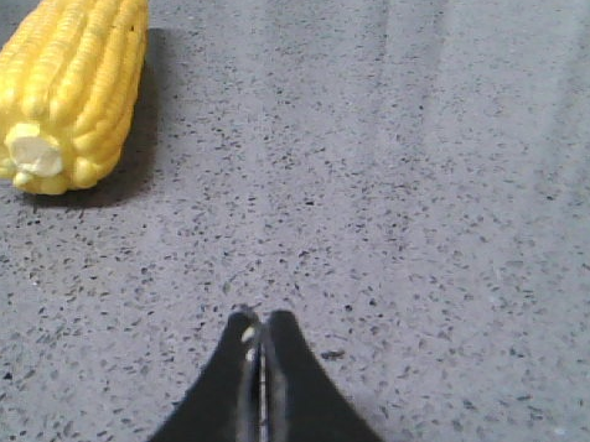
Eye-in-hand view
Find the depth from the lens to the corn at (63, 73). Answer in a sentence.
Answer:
It's roughly 19.5 cm from the lens.
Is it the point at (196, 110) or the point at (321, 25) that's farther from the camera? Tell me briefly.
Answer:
Probably the point at (321, 25).
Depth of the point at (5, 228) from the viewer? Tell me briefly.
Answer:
Estimated at 20.4 cm.
